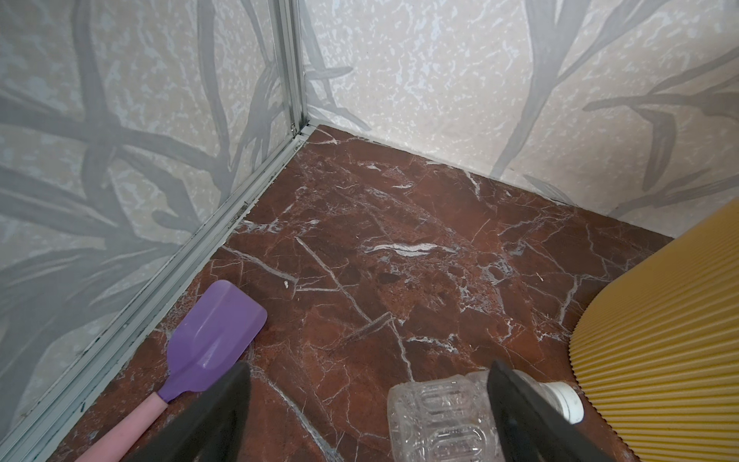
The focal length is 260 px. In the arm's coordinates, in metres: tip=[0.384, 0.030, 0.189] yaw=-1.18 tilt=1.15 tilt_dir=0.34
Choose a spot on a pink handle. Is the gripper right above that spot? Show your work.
Pink handle: at (114, 445)
Spot straight below the gripper: (343, 424)
Error right in the picture ≈ -0.174 m
Error up in the picture ≈ -0.011 m
Picture right, in the arm's axes = (cos(yaw), sin(yaw)) = (cos(-1.18), sin(-1.18)) = (0.381, -0.925)
Picture up, in the arm's axes = (-sin(yaw), cos(yaw)) = (0.925, 0.381)
Move = error right × picture right + error up × picture up = -0.174 × (0.381, -0.925) + (-0.011) × (0.925, 0.381) = (-0.076, 0.157) m
Goal = tip + move = (0.384, 0.030) + (-0.076, 0.157) = (0.308, 0.187) m
Length of the move = √((-0.076)² + 0.157²) = 0.174 m
Lined up (within 0.02 m)? 0.174 ≥ 0.02, so no
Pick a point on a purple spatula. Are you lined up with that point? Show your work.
Purple spatula: at (216, 331)
Spot straight below the gripper: (343, 424)
Error right in the picture ≈ -0.124 m
Error up in the picture ≈ 0.069 m
Picture right, in the arm's axes = (cos(yaw), sin(yaw)) = (cos(-1.18), sin(-1.18)) = (0.381, -0.925)
Picture up, in the arm's axes = (-sin(yaw), cos(yaw)) = (0.925, 0.381)
Move = error right × picture right + error up × picture up = -0.124 × (0.381, -0.925) + 0.069 × (0.925, 0.381) = (0.017, 0.141) m
Goal = tip + move = (0.384, 0.030) + (0.017, 0.141) = (0.401, 0.171) m
Length of the move = √(0.017² + 0.141²) = 0.142 m
Lined up (within 0.02 m)? 0.142 ≥ 0.02, so no
